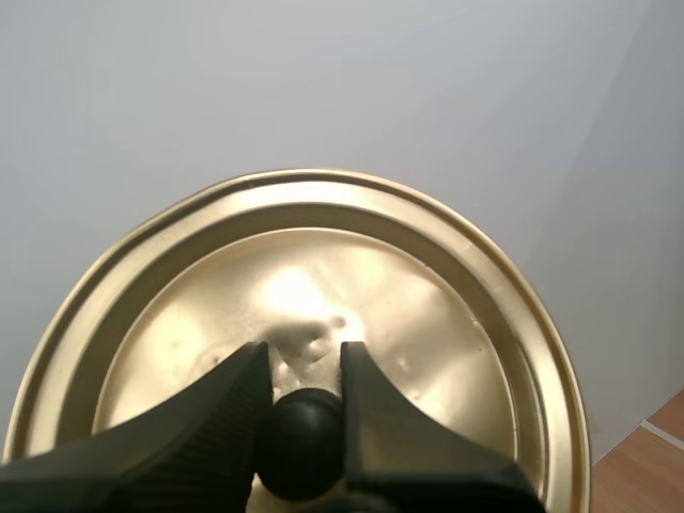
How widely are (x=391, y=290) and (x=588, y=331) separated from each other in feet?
1.611

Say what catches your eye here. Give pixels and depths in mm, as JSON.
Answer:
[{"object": "lid", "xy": [449, 322], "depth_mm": 145}]

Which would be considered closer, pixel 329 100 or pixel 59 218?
pixel 59 218

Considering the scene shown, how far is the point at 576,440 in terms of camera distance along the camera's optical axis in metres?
0.127

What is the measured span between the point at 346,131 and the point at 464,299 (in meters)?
0.250

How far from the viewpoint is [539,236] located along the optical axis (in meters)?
0.465

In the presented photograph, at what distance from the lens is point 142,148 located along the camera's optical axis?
30.5 centimetres

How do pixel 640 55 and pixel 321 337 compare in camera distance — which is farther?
pixel 640 55

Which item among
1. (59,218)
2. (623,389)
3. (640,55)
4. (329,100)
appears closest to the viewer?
(59,218)

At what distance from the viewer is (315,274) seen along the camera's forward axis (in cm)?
14.6

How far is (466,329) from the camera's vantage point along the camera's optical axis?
144 mm

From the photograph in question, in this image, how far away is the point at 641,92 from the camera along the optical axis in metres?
0.478

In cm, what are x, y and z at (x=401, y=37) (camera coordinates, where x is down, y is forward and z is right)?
(-19.0, 36.2, 4.6)

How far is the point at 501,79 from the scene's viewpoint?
16.02 inches

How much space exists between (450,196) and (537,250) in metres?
0.137

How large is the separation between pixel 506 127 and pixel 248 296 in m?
0.367

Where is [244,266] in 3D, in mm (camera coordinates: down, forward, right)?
(5, 146, -37)

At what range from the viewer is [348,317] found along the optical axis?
0.468 ft
